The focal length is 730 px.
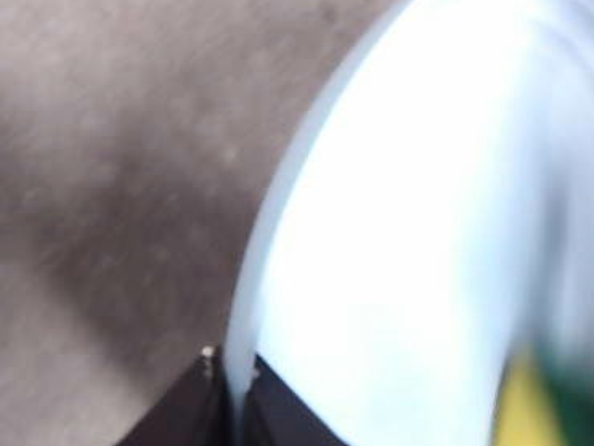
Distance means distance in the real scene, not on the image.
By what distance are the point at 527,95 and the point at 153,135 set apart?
5.98 inches

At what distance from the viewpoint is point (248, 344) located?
0.115 metres

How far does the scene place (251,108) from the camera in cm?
30.8

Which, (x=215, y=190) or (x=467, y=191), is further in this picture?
(x=215, y=190)

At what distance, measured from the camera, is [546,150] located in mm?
197

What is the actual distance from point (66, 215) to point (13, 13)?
0.282 ft

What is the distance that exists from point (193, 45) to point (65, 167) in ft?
0.258

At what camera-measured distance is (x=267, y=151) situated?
30.5cm

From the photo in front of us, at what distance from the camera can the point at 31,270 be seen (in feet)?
0.839

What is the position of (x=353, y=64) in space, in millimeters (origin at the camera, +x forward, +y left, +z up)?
(129, -10, 28)

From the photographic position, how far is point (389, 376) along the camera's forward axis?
0.168m

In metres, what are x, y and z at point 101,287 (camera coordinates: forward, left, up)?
(0.263, 0.072, -0.024)

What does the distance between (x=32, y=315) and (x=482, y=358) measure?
15.3cm

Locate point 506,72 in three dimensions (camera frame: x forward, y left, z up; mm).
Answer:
(179, -49, 36)

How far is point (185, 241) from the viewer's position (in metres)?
0.280

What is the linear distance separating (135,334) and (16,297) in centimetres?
4.4

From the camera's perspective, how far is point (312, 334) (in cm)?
14.9

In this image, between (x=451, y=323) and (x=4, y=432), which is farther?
(x=4, y=432)

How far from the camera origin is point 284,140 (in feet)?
1.015

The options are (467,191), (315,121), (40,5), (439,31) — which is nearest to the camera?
(315,121)

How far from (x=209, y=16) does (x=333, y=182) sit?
19.0 cm

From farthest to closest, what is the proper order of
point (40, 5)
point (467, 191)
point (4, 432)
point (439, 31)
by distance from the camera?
point (40, 5) > point (4, 432) > point (467, 191) > point (439, 31)

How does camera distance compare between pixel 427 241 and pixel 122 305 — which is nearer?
pixel 427 241
